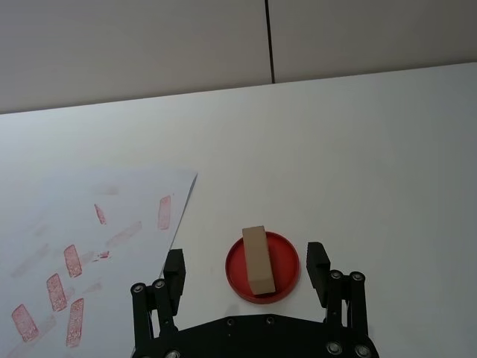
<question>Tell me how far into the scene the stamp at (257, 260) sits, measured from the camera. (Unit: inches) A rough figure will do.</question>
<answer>Depth: 9 in.</answer>
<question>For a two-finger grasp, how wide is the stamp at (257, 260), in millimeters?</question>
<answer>It measures about 18 mm.</answer>
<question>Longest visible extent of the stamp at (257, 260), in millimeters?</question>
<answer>Looks like 53 mm.</answer>
